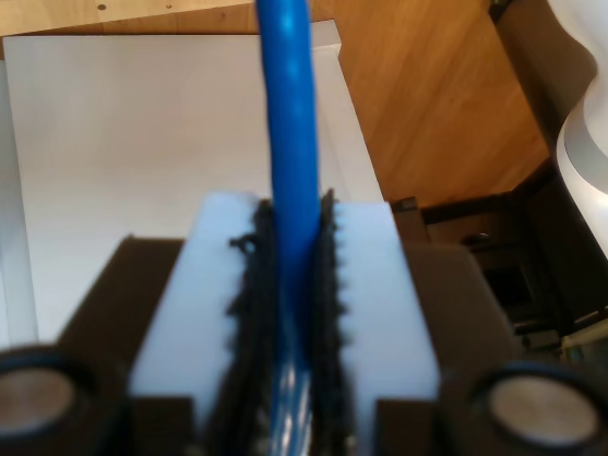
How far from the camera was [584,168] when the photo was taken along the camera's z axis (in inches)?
20.37

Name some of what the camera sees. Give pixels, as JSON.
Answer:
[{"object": "cable", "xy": [288, 88]}]

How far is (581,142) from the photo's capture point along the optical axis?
51.1 cm

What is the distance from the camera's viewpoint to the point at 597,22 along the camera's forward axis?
0.463 metres

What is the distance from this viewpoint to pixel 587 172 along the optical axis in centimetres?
51.6

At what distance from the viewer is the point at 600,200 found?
1.726ft

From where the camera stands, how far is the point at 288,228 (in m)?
0.104
